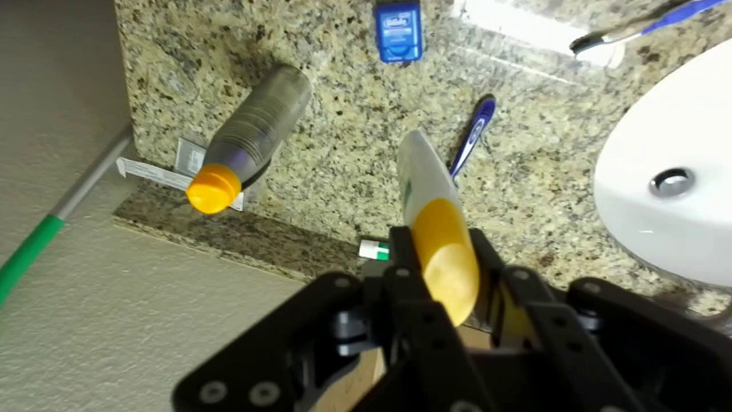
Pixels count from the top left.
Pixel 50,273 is 5.5 in above the countertop.
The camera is 16.0 in above the countertop.
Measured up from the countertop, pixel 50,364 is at 9.3 in.
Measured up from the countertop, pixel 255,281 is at 3.4 in.
